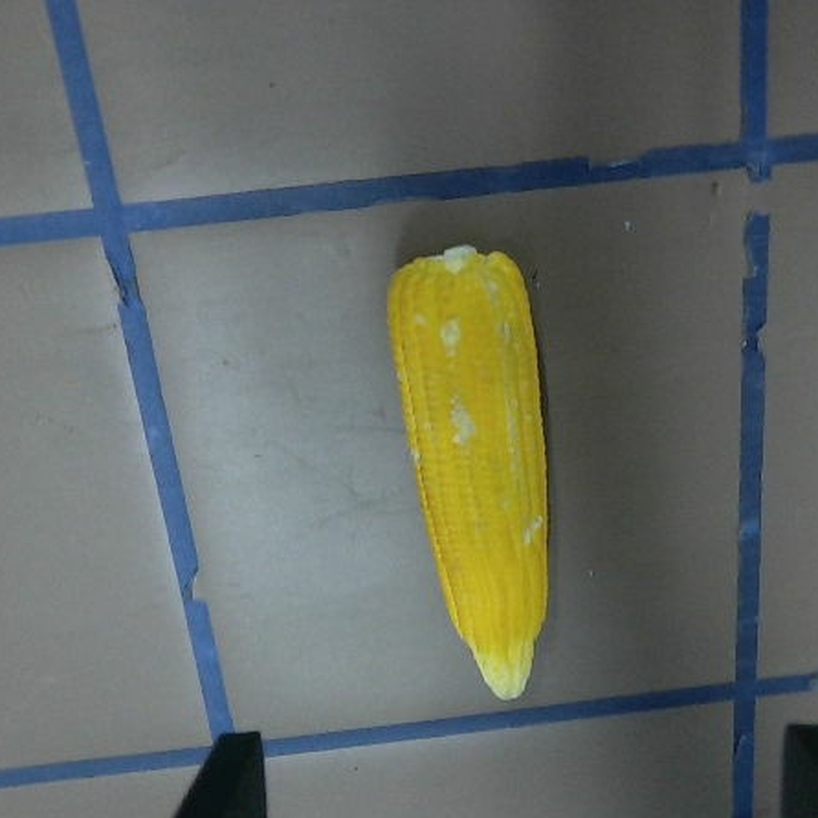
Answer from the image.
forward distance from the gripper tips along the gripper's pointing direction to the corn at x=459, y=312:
12.8 cm
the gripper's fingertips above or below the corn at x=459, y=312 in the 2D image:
below
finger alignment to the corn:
1.0 cm to the left, 8.7 cm up
